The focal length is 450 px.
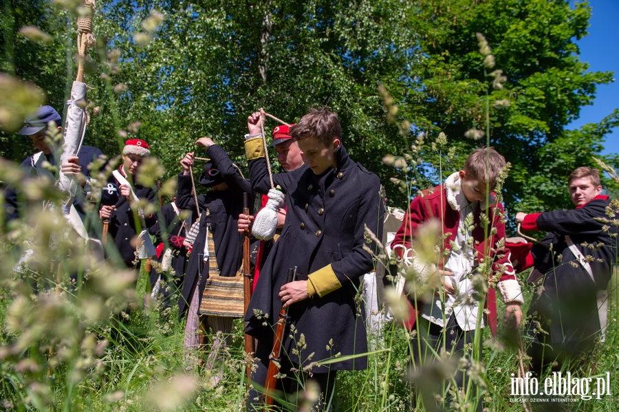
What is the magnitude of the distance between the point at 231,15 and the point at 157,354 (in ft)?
42.5

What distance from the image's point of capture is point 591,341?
7.55 ft

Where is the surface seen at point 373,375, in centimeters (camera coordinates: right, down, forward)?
(30, 79, 208)

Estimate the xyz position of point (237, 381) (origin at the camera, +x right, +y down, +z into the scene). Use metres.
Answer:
(-0.34, 0.82, 2.09)

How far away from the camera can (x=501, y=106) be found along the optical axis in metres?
1.14

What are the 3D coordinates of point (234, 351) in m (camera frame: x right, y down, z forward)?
(-0.51, 0.99, 3.03)

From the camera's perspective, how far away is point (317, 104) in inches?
477

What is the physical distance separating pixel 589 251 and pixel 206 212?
2774 millimetres

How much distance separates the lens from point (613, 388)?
188 cm

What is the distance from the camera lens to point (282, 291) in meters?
2.03

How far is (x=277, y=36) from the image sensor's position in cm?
1315

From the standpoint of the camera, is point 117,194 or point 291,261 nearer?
point 291,261

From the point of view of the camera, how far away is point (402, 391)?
8.66ft

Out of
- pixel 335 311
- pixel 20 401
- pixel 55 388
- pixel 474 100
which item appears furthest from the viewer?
pixel 474 100

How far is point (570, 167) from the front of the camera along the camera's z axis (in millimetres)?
19016

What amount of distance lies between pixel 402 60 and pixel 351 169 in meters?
13.4

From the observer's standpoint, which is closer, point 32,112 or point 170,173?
point 32,112

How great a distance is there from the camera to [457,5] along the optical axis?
61.8ft

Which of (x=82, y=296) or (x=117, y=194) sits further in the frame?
(x=117, y=194)

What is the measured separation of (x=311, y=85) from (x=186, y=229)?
880cm

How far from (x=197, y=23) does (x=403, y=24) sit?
22.4ft

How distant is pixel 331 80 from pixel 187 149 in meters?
4.58

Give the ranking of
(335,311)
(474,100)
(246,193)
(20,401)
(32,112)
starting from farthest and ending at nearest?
(474,100)
(246,193)
(335,311)
(20,401)
(32,112)
